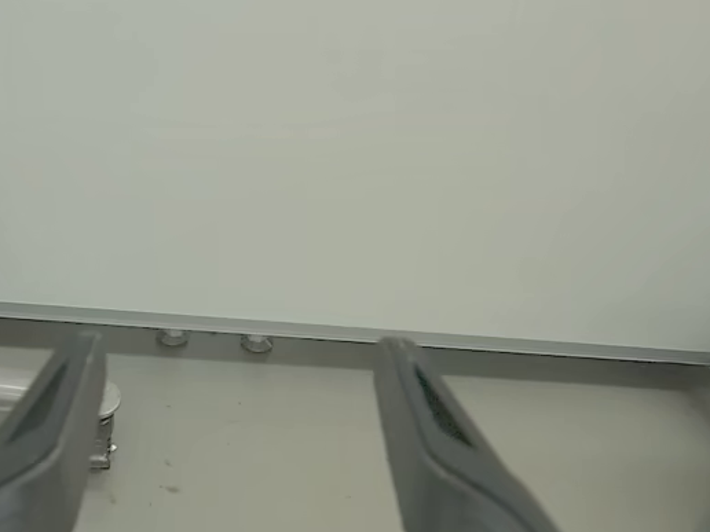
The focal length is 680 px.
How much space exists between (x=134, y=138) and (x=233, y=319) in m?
0.23

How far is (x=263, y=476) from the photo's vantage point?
2.122 feet

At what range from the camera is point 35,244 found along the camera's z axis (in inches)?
23.98

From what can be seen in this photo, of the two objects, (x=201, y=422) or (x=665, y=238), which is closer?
(x=201, y=422)

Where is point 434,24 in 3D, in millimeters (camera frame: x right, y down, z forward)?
(61, -193, 578)

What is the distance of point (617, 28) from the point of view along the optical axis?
616 millimetres

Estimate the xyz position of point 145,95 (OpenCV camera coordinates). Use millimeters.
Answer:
(-174, -144, 556)

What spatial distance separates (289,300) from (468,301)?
193 mm

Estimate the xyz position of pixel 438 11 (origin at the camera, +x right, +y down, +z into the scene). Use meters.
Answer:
(0.064, -0.202, 0.574)

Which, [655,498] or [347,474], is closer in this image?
[347,474]

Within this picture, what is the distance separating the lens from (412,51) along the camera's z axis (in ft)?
1.93

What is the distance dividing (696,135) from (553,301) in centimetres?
20.5

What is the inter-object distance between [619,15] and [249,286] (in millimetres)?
396

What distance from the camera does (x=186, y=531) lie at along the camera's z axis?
571 millimetres

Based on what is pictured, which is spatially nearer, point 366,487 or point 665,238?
point 366,487

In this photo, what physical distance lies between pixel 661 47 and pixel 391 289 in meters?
0.31

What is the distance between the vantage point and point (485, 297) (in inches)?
29.89

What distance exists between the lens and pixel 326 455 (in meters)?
0.69

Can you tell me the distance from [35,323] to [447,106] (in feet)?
1.64

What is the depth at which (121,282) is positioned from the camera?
656 mm

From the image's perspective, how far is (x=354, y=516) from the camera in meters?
0.64
